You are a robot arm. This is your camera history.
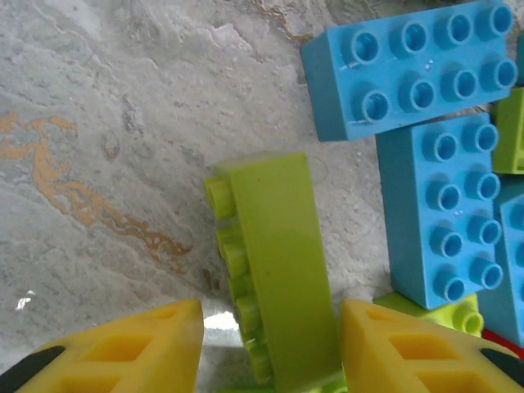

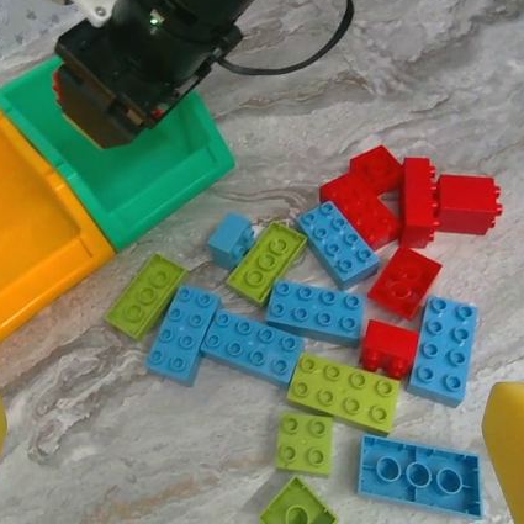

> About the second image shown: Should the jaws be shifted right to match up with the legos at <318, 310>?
yes
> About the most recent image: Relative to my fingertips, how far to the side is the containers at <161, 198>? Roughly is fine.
62 millimetres left
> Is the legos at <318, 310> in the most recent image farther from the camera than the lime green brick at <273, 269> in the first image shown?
yes
